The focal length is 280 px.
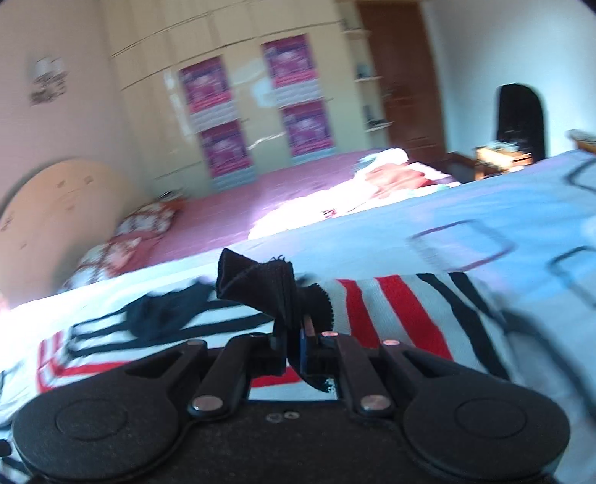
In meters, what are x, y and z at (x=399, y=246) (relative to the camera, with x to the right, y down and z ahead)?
(0.133, 0.005, 0.357)

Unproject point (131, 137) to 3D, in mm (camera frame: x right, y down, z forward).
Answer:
(-1520, -982, 2173)

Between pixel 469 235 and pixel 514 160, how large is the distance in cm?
214.8

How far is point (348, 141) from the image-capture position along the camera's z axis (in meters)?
2.55

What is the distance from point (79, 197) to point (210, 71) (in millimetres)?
1541

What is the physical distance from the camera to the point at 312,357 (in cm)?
9.1

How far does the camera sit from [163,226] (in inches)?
65.14

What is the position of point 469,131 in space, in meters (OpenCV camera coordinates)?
(1.987, -1.306, 2.695)

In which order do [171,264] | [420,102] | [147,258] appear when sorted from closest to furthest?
[171,264], [147,258], [420,102]

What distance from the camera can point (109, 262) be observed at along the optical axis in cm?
109.3

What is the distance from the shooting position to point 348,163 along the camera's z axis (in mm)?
1768

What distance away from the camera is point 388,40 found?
2.51 metres

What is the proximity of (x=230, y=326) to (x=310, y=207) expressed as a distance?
935 mm

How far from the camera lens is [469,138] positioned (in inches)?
108.55

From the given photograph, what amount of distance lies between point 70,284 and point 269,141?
78.50 inches

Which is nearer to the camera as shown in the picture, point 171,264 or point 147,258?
point 171,264

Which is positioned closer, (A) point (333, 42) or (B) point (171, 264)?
(B) point (171, 264)

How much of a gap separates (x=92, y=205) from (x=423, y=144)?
340.3 centimetres

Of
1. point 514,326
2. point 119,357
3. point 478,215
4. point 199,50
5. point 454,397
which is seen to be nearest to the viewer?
point 454,397

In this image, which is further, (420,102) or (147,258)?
(420,102)

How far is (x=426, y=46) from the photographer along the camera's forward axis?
256.1cm

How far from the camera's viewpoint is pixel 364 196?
3.841 ft

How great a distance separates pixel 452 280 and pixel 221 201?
5.737 ft
